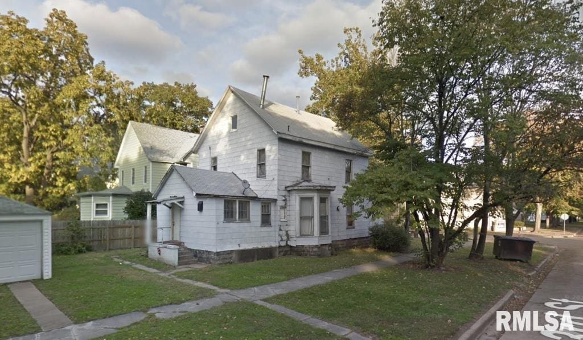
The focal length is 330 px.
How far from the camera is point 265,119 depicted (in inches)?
631

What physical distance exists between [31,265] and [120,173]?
20.1 metres

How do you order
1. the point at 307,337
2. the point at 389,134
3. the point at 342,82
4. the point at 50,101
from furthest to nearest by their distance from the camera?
the point at 50,101, the point at 342,82, the point at 389,134, the point at 307,337

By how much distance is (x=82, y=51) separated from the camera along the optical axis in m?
26.5

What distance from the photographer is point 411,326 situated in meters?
6.49

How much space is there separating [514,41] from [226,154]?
13790 millimetres

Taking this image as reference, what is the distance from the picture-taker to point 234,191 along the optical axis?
14.8 metres

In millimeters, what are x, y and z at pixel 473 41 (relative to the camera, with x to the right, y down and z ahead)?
(5929, -4162, 10703)

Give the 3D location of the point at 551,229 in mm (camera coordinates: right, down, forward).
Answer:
(33506, 7707, 42469)

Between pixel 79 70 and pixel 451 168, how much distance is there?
28401 mm

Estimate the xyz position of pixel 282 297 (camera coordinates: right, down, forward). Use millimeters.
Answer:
(-241, 3278, 8469)

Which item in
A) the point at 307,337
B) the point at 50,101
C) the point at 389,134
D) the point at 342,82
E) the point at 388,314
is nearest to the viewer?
the point at 307,337

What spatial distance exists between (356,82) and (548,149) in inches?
331

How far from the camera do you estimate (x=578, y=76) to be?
36.8 feet

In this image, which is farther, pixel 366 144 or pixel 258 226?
pixel 366 144

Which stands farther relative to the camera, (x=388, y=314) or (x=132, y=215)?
(x=132, y=215)

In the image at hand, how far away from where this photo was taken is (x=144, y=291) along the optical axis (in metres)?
8.87

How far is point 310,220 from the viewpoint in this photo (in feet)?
53.2

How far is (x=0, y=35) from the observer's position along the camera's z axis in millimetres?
21922

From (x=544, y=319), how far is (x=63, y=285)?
1255 centimetres

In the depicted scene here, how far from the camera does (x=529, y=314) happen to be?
786 centimetres

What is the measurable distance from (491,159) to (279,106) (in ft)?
38.6

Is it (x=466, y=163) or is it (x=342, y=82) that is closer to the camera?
(x=466, y=163)
